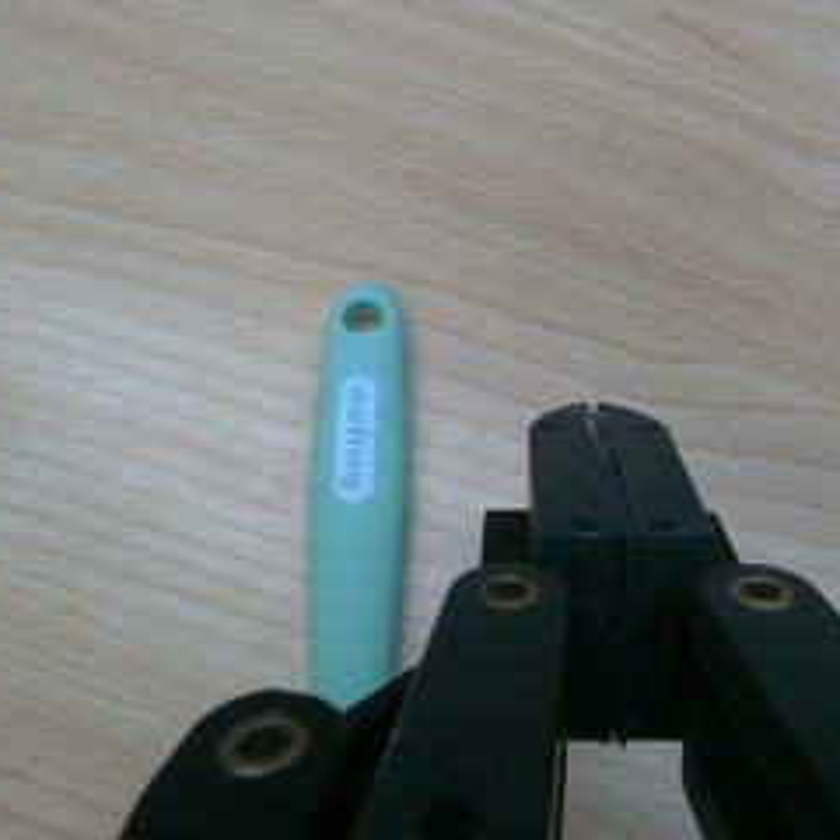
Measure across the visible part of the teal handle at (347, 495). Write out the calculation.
True size ≈ 1.7 cm
Endpoints: (309, 495), (404, 495)
Apparent size = 404 − 309 = 95 px
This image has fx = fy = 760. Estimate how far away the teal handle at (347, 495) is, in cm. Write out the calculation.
Depth = focal length × true size ÷ apparent size = 760 × 1.7 ÷ 95 = 13.6 cm
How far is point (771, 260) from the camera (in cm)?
16.9
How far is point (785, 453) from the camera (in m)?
0.152
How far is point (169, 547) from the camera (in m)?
0.138
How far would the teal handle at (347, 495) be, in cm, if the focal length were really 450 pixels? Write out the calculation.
Depth = focal length × true size ÷ apparent size = 450 × 1.7 ÷ 95 = 8.1 cm
